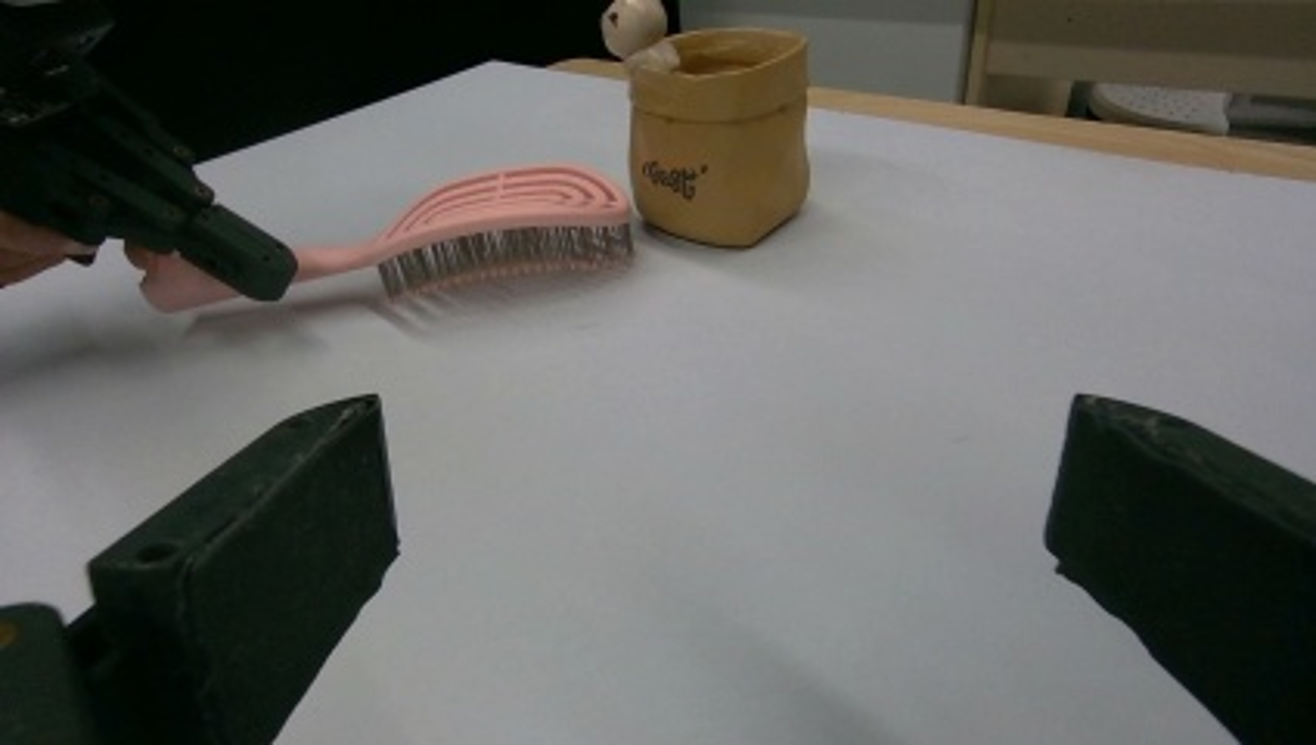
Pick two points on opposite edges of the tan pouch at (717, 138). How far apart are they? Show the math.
Real size ≈ 7.6 cm
Edges: (631, 138), (805, 138)
Apparent size = 805 − 631 = 174 px
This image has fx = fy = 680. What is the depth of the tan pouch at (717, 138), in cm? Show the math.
Depth = focal length × real size / apparent size = 680 × 7.6 / 174 = 29.7 cm
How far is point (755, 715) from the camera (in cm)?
14.3
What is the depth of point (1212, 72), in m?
1.105
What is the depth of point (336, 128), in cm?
56.0
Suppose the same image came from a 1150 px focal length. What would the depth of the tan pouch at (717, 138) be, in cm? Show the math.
Depth = focal length × real size / apparent size = 1150 × 7.6 / 174 = 50.2 cm
